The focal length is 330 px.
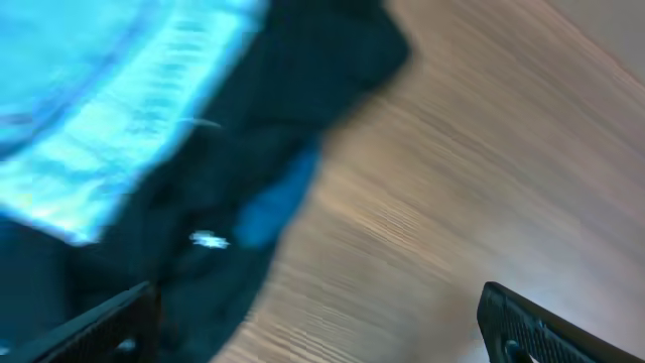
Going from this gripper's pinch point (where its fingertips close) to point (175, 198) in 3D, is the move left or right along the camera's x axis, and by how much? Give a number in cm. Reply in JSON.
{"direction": "left", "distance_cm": 10.9}

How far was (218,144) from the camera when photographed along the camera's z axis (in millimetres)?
249

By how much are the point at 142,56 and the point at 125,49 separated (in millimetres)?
15

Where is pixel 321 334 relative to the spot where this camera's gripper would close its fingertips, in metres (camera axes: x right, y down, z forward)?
(0.000, 0.120, 0.236)

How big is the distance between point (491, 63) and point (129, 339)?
1.468ft

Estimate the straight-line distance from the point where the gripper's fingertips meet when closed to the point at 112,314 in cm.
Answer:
5.2

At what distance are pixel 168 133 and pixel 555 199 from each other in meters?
0.45

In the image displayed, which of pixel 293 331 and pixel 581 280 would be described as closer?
pixel 293 331

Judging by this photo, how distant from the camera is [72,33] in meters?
0.25

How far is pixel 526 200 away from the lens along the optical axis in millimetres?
401

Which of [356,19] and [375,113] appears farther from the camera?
[375,113]

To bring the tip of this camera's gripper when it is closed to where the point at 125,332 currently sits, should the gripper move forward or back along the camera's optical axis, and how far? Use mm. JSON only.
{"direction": "back", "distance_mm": 17}

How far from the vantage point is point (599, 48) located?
443mm

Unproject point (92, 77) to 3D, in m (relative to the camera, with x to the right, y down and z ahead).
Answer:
(-0.181, -0.082, 0.253)

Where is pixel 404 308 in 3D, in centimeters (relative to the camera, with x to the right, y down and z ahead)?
(8.8, 13.6, 35.4)

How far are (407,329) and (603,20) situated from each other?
1.495 feet

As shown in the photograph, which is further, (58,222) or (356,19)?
(356,19)

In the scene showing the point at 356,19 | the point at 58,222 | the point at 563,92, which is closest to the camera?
the point at 58,222

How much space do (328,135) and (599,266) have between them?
39.9 cm

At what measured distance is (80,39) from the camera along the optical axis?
0.824 feet

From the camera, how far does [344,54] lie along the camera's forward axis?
0.909 ft

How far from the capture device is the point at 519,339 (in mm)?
78

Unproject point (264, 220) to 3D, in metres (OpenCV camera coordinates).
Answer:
(-0.052, 0.034, 0.292)

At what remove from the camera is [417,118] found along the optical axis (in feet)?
1.21

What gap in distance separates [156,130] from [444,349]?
1.201ft

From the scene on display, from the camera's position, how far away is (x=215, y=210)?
10.43 inches

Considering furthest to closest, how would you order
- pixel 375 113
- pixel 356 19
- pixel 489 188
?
pixel 489 188, pixel 375 113, pixel 356 19
